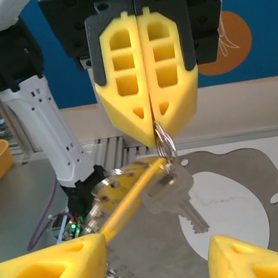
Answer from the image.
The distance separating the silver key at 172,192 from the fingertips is 36 millimetres.
